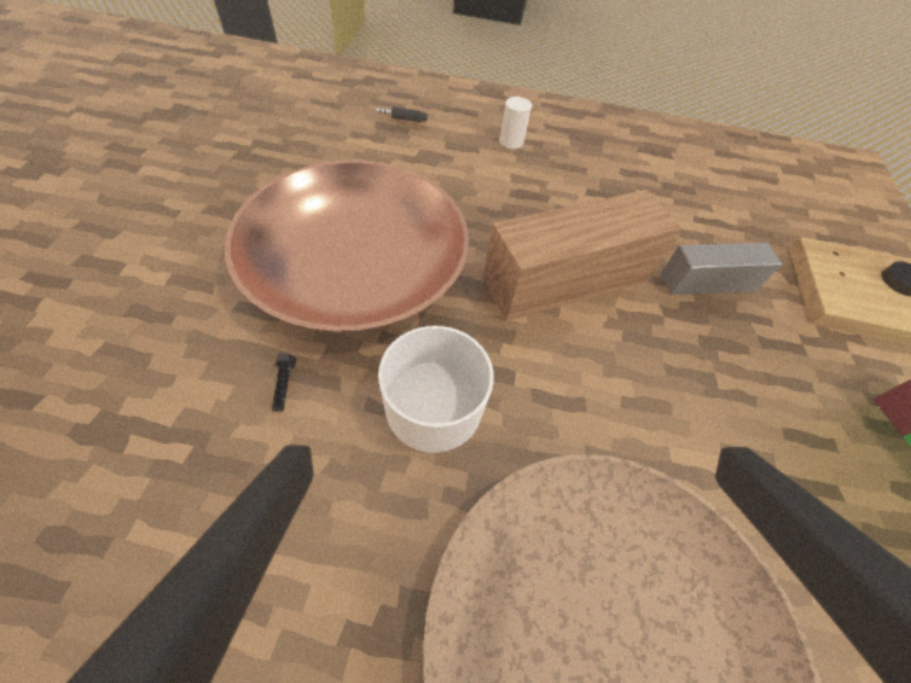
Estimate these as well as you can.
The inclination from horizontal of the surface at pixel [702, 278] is 90 deg.
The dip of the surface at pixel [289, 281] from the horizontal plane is 21 deg.
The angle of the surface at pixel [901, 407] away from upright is 0 deg.
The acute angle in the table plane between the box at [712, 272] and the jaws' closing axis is 7 deg.
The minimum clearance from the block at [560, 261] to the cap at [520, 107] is 5 inches.
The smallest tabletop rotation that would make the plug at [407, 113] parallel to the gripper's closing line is 7 deg.
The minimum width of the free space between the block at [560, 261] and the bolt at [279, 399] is 5 inches.
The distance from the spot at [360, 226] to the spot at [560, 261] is 5 inches.
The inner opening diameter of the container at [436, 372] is 2 inches.
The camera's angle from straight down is 34 deg.
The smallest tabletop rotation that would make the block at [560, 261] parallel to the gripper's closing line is 22 deg.
